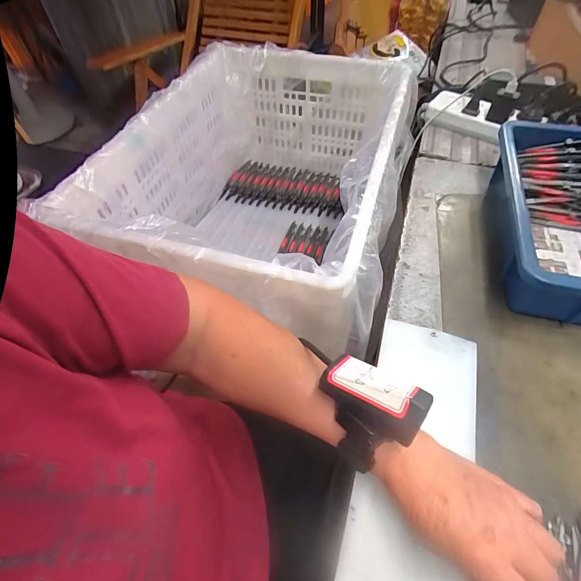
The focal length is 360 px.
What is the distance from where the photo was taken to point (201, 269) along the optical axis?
34.0cm

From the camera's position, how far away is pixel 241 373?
271 mm

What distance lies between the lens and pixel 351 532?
0.28m

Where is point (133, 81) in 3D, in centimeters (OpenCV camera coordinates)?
(-52.7, -70.1, 119.9)

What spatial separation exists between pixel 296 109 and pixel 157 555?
0.69 metres

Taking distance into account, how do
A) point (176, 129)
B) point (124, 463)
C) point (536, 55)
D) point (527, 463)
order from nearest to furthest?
point (124, 463) < point (527, 463) < point (176, 129) < point (536, 55)

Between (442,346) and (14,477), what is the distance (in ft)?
1.15

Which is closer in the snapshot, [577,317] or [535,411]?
[535,411]

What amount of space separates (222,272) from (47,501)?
0.696ft

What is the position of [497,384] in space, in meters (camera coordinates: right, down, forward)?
(0.203, 0.092, 0.349)

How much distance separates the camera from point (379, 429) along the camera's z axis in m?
0.23

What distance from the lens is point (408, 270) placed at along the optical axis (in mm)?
436

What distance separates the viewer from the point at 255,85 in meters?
0.66

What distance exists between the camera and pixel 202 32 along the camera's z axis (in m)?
1.39

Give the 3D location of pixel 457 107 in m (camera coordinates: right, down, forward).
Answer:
(0.277, -0.304, 0.593)

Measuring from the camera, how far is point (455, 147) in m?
0.58

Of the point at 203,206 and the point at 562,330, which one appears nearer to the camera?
the point at 562,330

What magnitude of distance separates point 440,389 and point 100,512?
11.87 inches

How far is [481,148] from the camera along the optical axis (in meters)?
0.57

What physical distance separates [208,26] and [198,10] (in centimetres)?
9.3

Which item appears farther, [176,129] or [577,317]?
[176,129]

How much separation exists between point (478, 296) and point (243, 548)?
1.144 ft

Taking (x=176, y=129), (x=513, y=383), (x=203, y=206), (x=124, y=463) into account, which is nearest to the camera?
(x=124, y=463)
